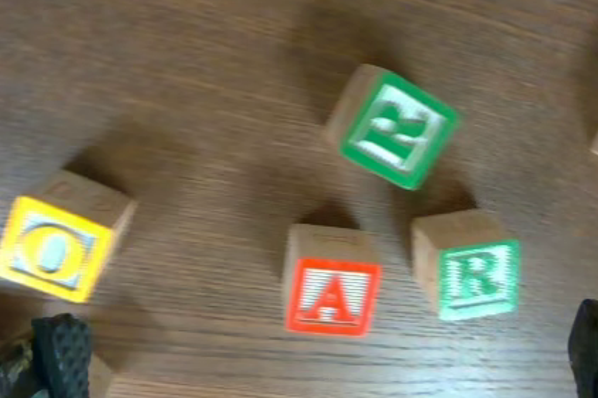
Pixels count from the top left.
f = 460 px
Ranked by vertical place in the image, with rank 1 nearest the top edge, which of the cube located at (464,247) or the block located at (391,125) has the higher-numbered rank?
The cube
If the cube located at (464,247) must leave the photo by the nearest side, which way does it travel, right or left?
Right
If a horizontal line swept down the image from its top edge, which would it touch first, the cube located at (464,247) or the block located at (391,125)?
The block
